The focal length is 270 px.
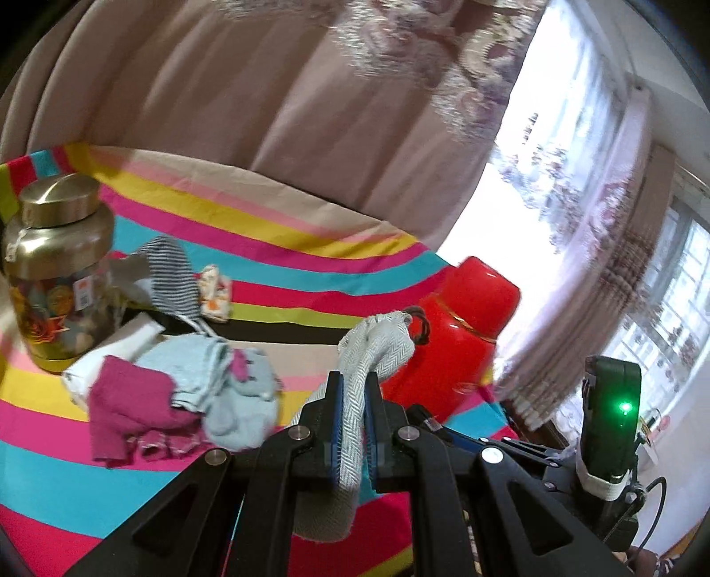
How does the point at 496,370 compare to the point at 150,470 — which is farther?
the point at 496,370

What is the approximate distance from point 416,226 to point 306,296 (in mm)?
357

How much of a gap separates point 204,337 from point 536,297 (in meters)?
1.367

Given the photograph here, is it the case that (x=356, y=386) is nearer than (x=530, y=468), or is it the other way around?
(x=356, y=386)

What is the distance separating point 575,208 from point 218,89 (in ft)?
4.775

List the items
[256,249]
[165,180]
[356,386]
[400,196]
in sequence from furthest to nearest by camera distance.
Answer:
[400,196]
[256,249]
[165,180]
[356,386]

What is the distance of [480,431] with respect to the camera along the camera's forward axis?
38.2 cm

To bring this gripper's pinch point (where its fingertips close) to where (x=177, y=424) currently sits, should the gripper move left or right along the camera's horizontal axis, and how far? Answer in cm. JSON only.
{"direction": "left", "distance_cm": 13.9}

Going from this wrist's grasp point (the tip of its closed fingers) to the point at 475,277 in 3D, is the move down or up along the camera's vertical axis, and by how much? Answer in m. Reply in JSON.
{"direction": "up", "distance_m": 0.062}

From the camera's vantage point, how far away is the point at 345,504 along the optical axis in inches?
2.93

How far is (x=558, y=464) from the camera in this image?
0.120 meters

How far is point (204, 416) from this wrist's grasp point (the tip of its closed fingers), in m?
0.149

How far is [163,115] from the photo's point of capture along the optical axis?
11.54 inches

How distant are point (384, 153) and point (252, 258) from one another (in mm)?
370

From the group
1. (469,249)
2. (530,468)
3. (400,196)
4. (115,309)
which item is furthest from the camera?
(469,249)

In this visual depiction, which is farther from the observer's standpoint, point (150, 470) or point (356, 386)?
point (150, 470)

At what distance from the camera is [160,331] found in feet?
0.804

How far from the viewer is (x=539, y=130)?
0.702m

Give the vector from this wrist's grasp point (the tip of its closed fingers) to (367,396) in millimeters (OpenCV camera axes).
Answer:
(7, 1, -28)

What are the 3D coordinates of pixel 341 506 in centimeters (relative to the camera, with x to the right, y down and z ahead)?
(-0.3, 6.8, 7.4)

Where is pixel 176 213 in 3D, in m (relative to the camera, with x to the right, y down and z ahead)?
(-0.310, -0.164, 0.397)

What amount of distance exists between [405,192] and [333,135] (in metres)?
0.235

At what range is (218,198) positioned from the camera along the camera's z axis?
43.8cm

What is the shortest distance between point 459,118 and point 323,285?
0.496m

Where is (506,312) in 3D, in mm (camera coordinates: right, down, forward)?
(161, 7, 248)

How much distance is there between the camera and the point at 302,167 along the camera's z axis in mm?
493

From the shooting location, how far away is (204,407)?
197 millimetres
